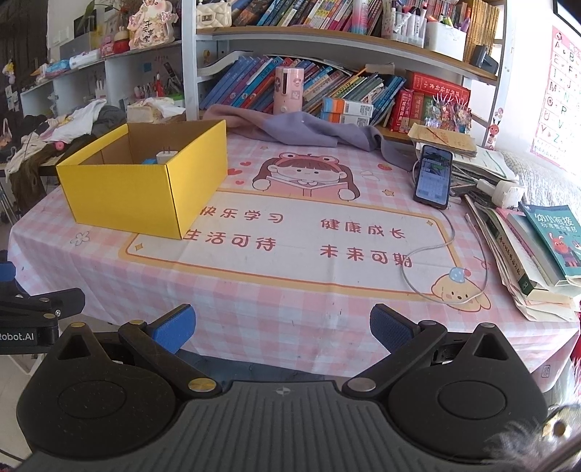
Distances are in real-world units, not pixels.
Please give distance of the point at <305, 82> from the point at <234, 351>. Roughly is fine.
73 cm

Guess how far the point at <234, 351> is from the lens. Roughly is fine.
39 cm

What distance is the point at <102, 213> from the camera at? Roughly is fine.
36 cm

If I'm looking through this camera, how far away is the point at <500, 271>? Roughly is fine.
32 cm

